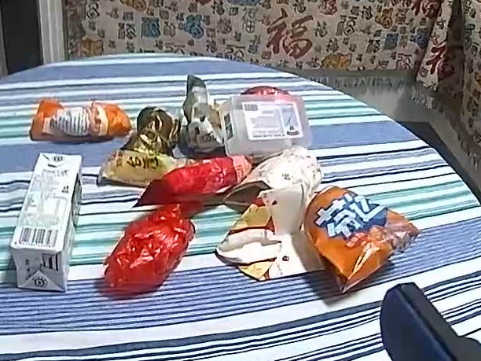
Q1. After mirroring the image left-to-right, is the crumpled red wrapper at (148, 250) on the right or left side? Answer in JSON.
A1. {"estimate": "right"}

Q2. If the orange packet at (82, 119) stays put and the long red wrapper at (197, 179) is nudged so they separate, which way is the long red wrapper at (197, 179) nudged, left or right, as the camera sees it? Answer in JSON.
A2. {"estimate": "right"}

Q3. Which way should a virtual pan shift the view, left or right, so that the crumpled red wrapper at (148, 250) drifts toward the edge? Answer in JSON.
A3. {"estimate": "right"}

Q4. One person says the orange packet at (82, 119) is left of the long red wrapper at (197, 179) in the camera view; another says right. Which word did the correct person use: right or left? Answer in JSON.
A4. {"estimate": "left"}

